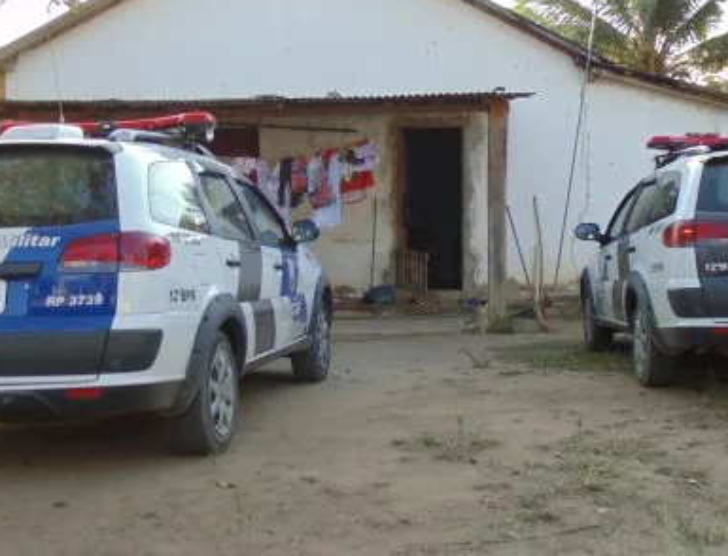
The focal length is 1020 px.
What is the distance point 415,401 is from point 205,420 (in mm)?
2154

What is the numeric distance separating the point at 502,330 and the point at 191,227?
667 centimetres

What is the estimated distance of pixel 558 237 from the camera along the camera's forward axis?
45.4 feet

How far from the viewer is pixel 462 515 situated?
4.19m

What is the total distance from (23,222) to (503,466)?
2537 millimetres

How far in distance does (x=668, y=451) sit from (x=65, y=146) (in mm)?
3366

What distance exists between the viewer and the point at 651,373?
6905mm

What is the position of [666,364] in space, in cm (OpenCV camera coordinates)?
(202, 58, 683)

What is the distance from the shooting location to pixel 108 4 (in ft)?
46.5

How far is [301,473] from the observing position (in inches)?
194

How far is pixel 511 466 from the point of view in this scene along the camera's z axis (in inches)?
196

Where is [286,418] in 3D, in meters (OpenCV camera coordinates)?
(-0.48, 0.87, 6.33)

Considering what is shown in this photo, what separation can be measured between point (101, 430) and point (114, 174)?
179 centimetres

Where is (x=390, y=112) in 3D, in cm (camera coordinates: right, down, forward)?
(34, -210, 1301)

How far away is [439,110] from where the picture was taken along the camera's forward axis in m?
12.6

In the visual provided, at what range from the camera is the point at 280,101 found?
38.0ft

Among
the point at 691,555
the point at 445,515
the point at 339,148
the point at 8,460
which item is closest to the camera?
the point at 691,555

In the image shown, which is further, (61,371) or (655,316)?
(655,316)

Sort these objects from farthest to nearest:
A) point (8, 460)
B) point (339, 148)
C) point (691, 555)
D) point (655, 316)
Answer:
point (339, 148) → point (655, 316) → point (8, 460) → point (691, 555)

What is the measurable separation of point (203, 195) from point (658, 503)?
2859 millimetres

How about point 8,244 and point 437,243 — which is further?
point 437,243

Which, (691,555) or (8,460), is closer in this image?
(691,555)

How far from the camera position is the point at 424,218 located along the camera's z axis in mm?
14906
